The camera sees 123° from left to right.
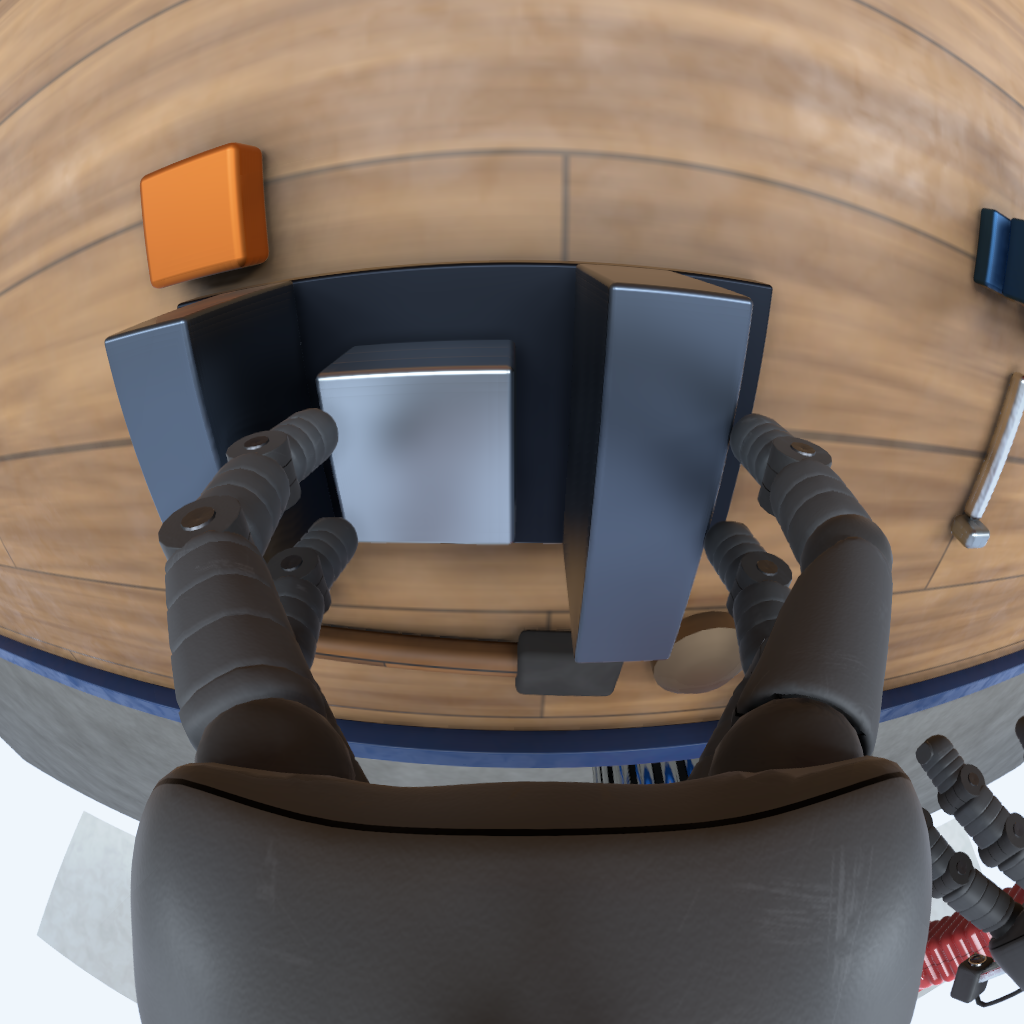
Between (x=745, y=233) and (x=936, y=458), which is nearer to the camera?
(x=745, y=233)

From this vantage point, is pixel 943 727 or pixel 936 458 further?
pixel 943 727

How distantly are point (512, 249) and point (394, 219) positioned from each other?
0.180 ft

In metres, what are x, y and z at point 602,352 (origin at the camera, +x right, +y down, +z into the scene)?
(0.024, -0.043, 0.121)

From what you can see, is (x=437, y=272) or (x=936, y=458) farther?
(x=936, y=458)

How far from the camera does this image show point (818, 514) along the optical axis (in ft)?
0.259

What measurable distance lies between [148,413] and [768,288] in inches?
9.73

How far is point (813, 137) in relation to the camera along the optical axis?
143 mm

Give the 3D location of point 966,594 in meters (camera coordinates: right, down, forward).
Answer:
(0.438, 0.079, 0.304)

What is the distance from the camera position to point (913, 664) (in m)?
0.358

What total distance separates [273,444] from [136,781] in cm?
539.0

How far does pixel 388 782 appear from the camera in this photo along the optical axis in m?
2.269

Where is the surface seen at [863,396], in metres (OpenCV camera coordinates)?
(0.201, -0.066, 0.214)

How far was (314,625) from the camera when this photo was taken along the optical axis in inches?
4.41

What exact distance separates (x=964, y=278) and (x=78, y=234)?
0.524 meters

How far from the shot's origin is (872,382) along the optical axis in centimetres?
20.9

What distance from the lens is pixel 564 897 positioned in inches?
0.93

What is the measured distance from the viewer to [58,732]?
111.24 inches

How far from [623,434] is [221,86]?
250 mm

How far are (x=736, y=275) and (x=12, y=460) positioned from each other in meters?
0.540

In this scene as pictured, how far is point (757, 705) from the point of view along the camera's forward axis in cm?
5.1

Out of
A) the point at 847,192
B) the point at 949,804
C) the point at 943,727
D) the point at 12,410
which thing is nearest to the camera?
the point at 949,804

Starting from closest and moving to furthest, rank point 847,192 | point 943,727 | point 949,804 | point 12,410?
point 949,804
point 847,192
point 12,410
point 943,727
